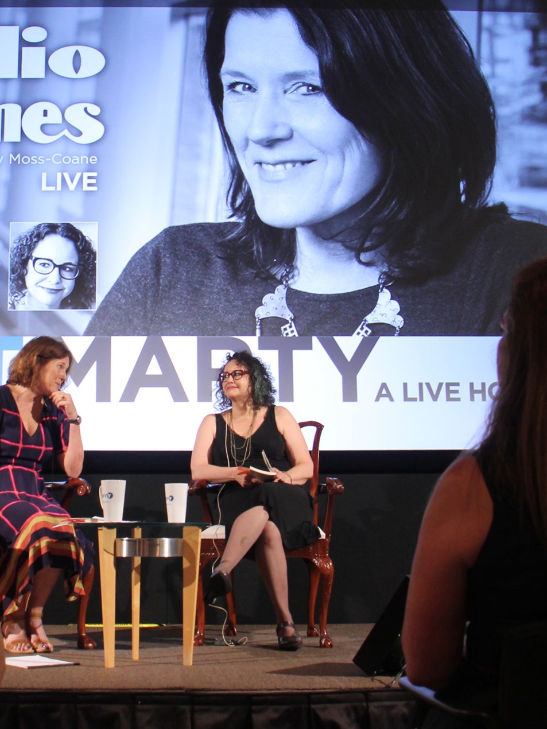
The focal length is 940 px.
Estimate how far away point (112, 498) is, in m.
3.600
